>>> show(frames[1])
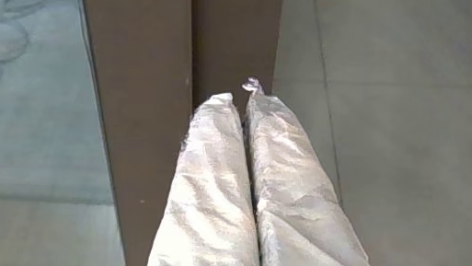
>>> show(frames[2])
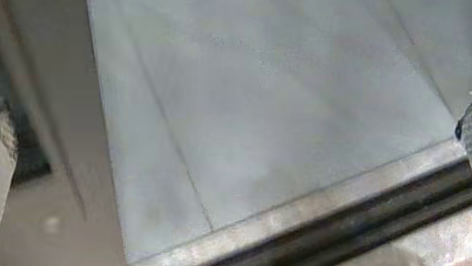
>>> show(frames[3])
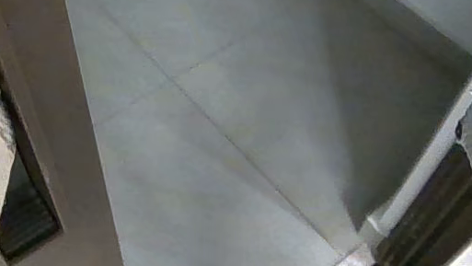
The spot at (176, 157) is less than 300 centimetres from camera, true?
yes

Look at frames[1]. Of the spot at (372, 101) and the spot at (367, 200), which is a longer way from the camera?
Farther: the spot at (372, 101)

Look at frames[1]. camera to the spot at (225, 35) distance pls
Its depth is about 55 centimetres.

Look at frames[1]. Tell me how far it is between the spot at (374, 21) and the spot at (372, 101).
Best guess: 31 centimetres.

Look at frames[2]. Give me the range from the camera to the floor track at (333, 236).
130 centimetres or so.

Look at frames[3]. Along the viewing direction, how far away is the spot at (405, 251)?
It's roughly 121 centimetres from the lens.

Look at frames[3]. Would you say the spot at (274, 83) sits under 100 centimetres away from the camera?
no

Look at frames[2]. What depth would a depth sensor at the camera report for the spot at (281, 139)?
That's 137 centimetres.

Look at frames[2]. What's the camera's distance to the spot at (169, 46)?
I'd estimate 139 centimetres.

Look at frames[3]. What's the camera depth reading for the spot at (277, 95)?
It's 154 centimetres away.

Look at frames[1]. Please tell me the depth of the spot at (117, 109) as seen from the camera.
Estimated at 52 centimetres.

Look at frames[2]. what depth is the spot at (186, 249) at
124 centimetres.

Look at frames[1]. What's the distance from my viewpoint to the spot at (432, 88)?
It's roughly 155 centimetres from the lens.

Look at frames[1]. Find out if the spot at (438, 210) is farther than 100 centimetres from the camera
yes

